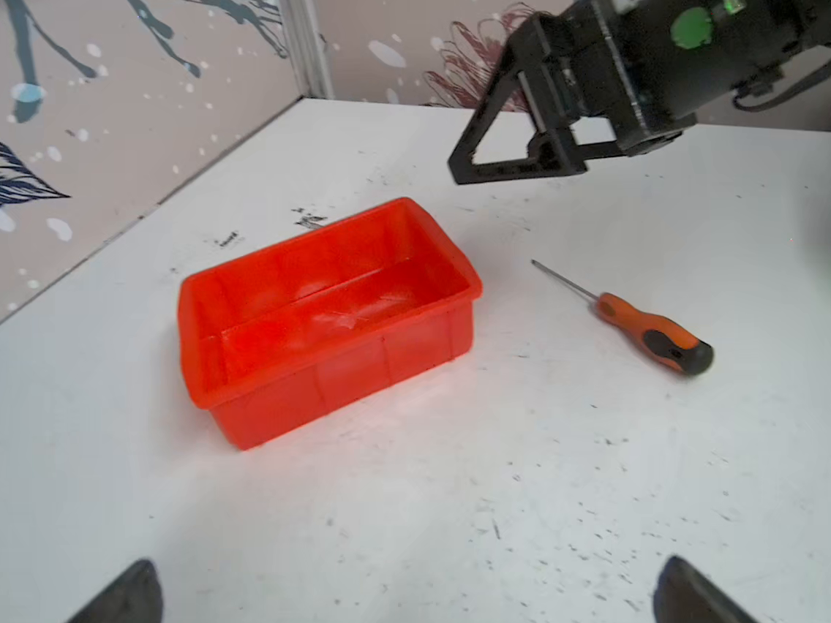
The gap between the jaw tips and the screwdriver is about 28 cm.
